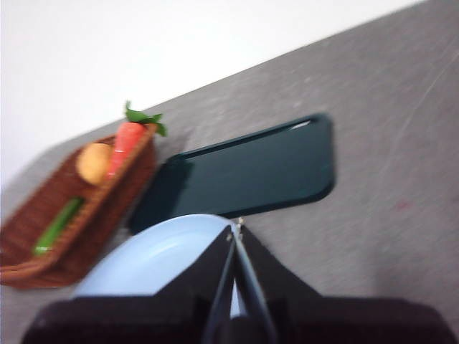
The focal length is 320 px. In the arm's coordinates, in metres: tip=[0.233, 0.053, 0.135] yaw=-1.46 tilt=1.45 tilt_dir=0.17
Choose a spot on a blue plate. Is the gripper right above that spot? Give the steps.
Blue plate: pixel (158, 258)
Going straight down, the gripper lands: below the picture
Gap right in the picture ≈ -0.143 m
Gap up in the picture ≈ 0.163 m
Picture right, in the arm's axes = (cos(yaw), sin(yaw)) = (cos(-1.46), sin(-1.46)) = (0.111, -0.994)
Picture up, in the arm's axes = (-sin(yaw), cos(yaw)) = (0.994, 0.111)
Move = gap right × picture right + gap up × picture up = -0.143 × (0.111, -0.994) + 0.163 × (0.994, 0.111) = (0.146, 0.160) m
Goal = tip + move = (0.233, 0.053) + (0.146, 0.160) = (0.379, 0.213) m
Length of the move = √(0.146² + 0.160²) = 0.217 m
Lined up (within 0.02 m)? 0.217 ≥ 0.02, so no
